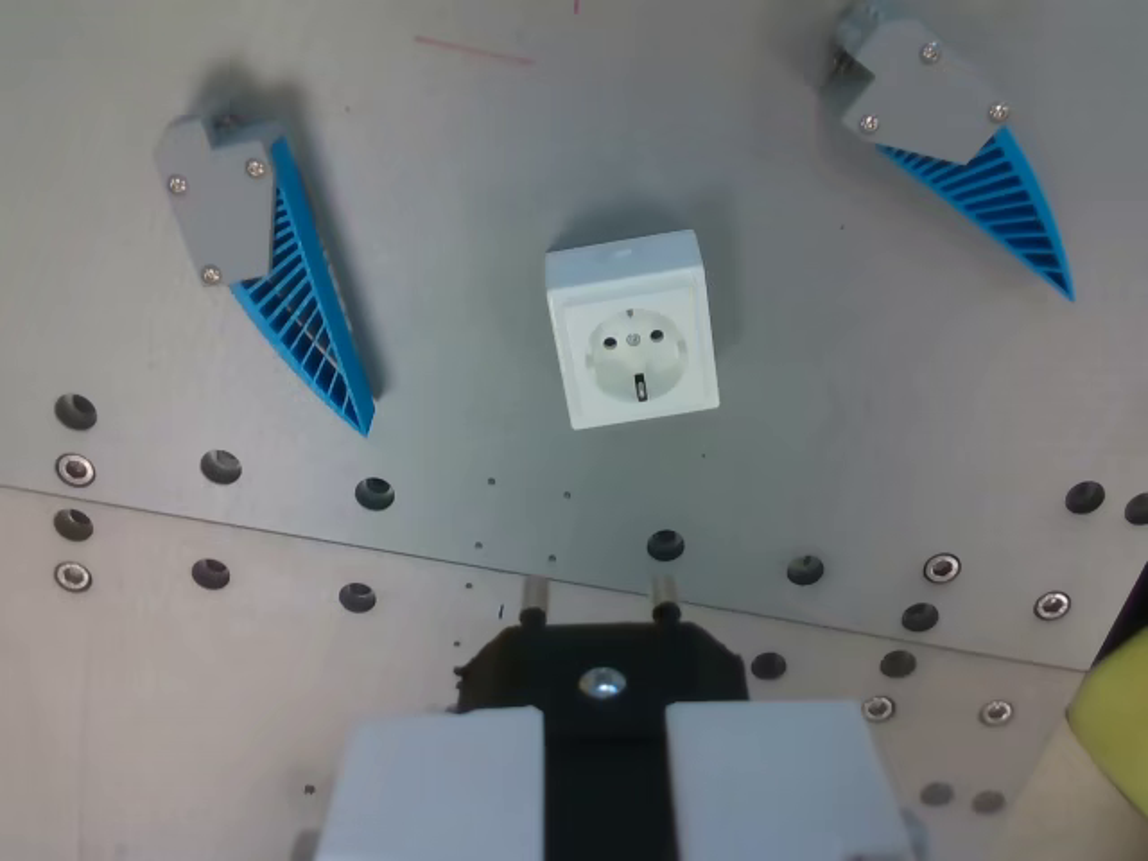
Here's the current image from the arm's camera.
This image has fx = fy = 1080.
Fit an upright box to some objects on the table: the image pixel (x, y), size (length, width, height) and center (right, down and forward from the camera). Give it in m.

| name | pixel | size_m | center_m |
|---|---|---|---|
| white power socket | [630, 320] | [0.063, 0.060, 0.051] | [0.024, -0.044, 0.441] |

